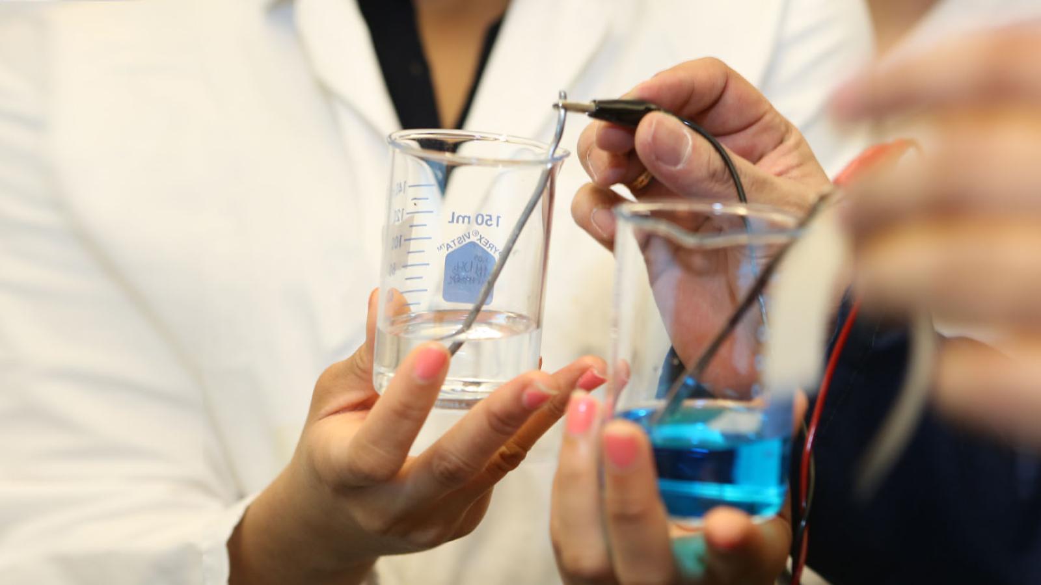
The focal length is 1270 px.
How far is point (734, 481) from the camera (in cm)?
33.9
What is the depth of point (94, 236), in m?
0.569
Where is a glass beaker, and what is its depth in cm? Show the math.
Location: (675, 334)
Endpoints: (678, 200), (721, 503)
Size in the image = sqrt((721 - 678)^2 + (503 - 200)^2) = 306 px
Real size ≈ 8.3 cm
Distance = focal length * real size / size in the image = 1270 * 8.3 / 306 = 34.4 cm
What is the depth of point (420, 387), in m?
0.372
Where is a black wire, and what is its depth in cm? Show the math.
Location: (721, 155)
Endpoints: (678, 116), (747, 223)
Size in the image = sqrt((747 - 678)^2 + (223 - 116)^2) = 127 px
Real size ≈ 4.2 cm
Distance = focal length * real size / size in the image = 1270 * 4.2 / 127 = 42.0 cm
